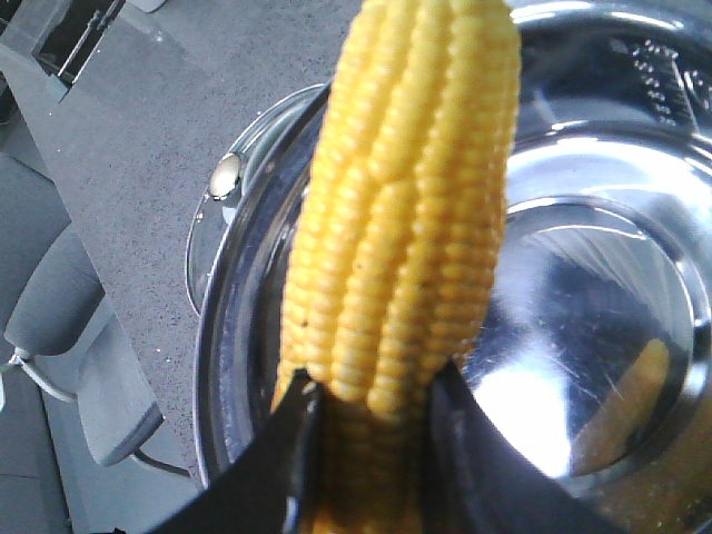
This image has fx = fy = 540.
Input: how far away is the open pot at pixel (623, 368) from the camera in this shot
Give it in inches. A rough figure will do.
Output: 9in or so.
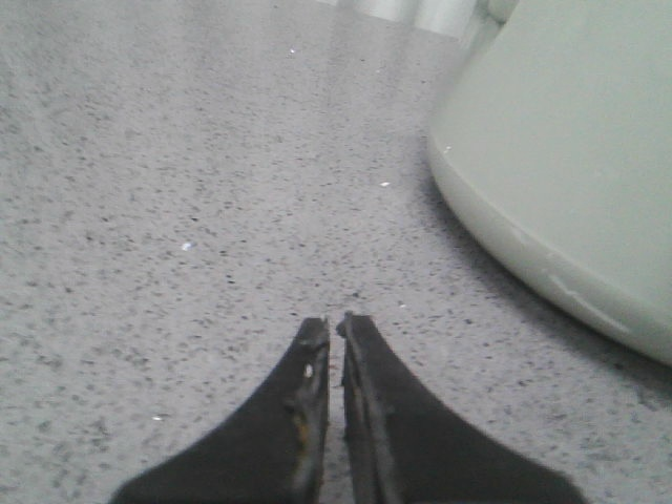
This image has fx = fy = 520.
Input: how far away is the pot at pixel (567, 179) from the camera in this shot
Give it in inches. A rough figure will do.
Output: 7in or so.
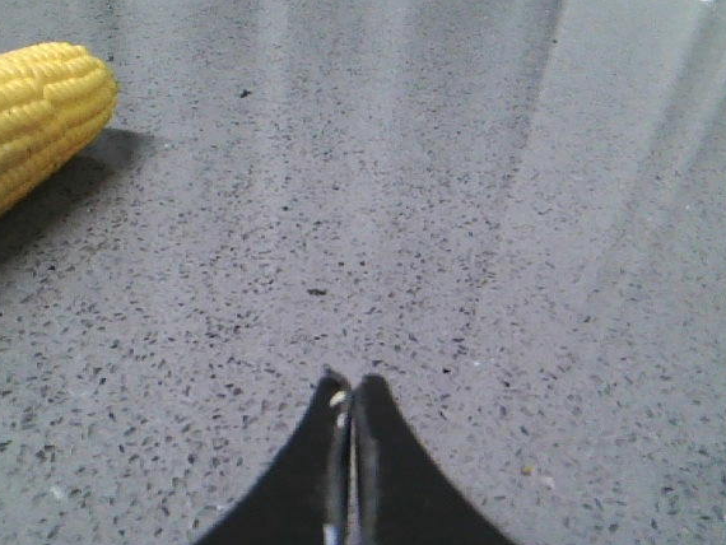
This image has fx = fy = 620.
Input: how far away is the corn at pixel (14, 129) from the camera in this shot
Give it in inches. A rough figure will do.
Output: 8in or so.
